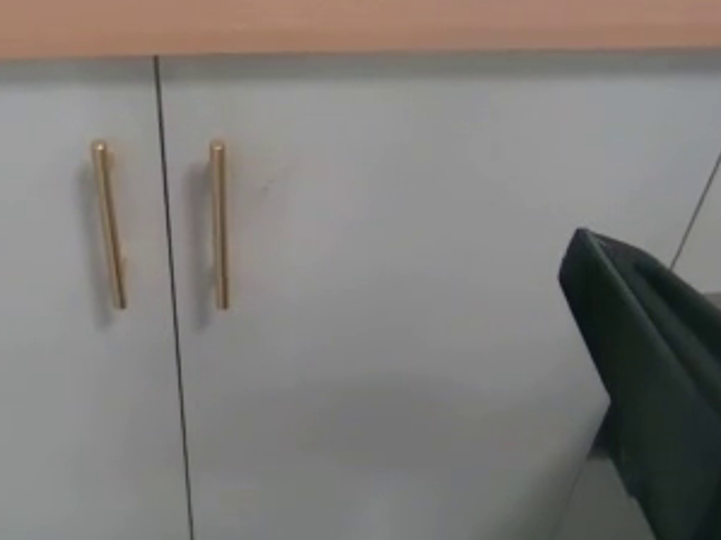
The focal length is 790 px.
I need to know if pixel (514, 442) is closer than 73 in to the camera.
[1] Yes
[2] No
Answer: [1] Yes
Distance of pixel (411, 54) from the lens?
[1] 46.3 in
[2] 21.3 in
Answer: [2] 21.3 in
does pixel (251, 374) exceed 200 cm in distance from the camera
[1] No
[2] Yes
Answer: [1] No
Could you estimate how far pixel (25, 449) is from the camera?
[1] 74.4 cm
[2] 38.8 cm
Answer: [1] 74.4 cm
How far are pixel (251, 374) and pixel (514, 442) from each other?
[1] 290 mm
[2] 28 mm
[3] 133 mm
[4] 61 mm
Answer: [1] 290 mm
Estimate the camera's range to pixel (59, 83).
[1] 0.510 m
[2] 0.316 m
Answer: [1] 0.510 m
